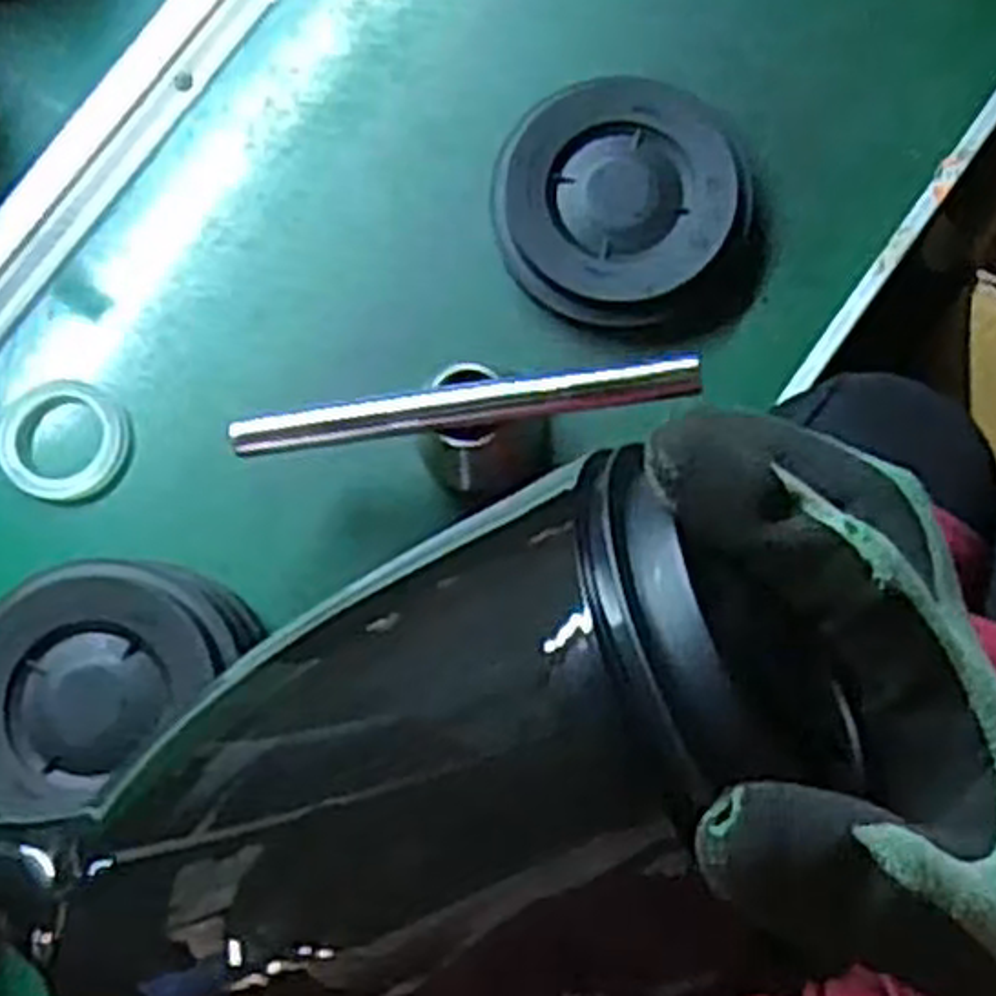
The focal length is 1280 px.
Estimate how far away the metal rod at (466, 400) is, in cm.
54.6
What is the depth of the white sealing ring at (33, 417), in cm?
60.1
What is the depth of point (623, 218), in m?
0.579
